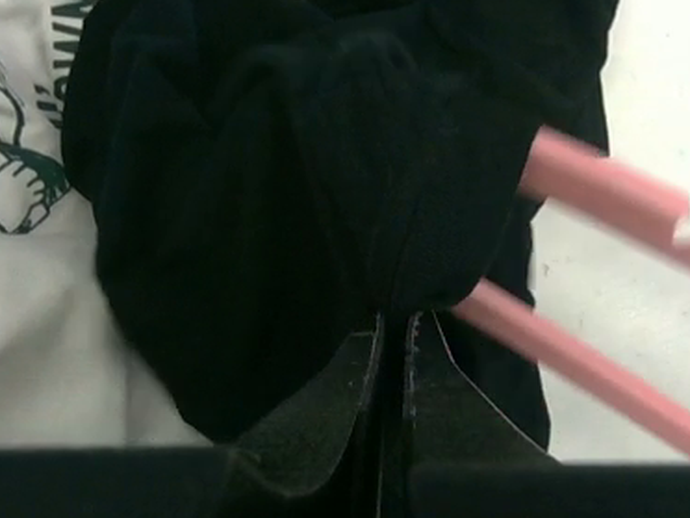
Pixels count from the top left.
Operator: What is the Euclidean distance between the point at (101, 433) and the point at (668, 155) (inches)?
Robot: 13.3
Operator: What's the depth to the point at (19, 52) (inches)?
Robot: 13.4
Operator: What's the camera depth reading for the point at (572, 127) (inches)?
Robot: 14.4
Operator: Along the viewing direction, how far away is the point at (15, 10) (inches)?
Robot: 13.6
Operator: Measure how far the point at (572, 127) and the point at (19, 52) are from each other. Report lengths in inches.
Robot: 10.5
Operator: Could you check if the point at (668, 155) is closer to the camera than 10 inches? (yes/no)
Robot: No.
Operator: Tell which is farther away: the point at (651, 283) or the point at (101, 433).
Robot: point at (651, 283)
